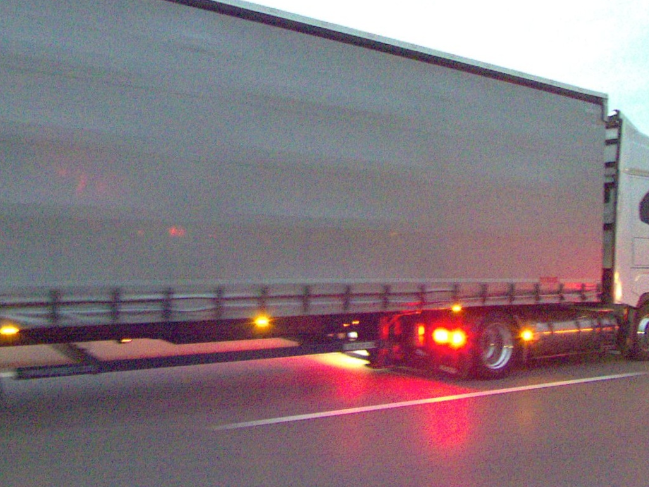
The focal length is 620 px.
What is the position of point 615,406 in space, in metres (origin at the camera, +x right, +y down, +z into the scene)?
(3.14, 1.70, 6.94)

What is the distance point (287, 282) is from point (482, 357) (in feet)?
11.4

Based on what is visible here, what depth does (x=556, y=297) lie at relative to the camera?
30.0 ft

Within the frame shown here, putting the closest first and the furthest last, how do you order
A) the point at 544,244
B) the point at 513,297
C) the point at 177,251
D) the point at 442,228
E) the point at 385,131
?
the point at 177,251 < the point at 385,131 < the point at 442,228 < the point at 513,297 < the point at 544,244

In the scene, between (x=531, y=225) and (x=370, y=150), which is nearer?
(x=370, y=150)

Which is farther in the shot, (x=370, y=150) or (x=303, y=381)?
(x=303, y=381)

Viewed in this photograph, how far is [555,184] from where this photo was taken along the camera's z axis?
30.6 feet

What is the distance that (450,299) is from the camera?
7836 millimetres

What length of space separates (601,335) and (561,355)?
0.79 metres

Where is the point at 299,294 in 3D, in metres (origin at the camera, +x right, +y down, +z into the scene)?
(-0.28, 0.53, 6.75)

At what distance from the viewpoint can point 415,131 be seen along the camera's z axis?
755 cm

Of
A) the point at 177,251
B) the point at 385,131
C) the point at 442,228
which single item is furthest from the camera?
the point at 442,228

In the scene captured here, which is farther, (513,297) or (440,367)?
(513,297)

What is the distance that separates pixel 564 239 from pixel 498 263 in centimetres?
144

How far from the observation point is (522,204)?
8.71 m

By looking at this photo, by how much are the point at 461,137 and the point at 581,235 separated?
2.86m

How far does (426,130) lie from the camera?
7675 mm

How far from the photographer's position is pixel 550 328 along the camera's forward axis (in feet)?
30.3

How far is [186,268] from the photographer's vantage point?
5.95 meters

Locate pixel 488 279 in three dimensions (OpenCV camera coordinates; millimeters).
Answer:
(2126, 453, 8294)

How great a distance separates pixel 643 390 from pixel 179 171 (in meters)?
6.22

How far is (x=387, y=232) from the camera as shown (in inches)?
287

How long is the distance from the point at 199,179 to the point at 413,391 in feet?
11.8
